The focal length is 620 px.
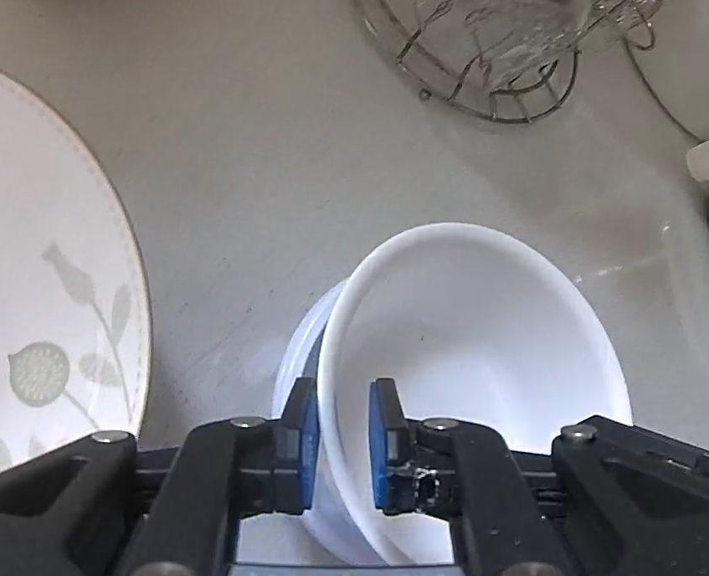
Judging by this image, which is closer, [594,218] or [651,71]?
[594,218]

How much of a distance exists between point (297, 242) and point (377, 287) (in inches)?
3.57

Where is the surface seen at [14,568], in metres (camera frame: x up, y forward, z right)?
(-0.032, 0.058, -0.037)

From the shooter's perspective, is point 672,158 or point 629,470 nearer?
point 629,470

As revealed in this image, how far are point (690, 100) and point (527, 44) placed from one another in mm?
219

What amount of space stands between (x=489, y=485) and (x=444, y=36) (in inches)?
10.86

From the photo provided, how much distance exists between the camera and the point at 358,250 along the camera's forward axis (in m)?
0.283

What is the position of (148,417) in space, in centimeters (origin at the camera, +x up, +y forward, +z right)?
(-5.0, 22.8, -7.8)

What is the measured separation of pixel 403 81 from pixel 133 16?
14.0 cm

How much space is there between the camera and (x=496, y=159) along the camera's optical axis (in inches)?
13.08

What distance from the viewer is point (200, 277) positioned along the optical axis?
24.8 cm

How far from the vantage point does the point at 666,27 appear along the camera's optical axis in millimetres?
379

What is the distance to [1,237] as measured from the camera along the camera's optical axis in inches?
7.56

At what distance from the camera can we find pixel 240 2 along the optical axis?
280 millimetres

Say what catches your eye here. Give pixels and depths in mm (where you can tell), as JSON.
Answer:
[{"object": "white bowl", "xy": [476, 342], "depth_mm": 216}, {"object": "countertop", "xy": [250, 158], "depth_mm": 268}, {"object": "wire glass rack", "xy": [506, 103]}]

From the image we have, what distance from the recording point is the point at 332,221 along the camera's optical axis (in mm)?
280

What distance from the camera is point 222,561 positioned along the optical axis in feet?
0.218

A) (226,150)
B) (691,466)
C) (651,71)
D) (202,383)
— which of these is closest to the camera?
(691,466)
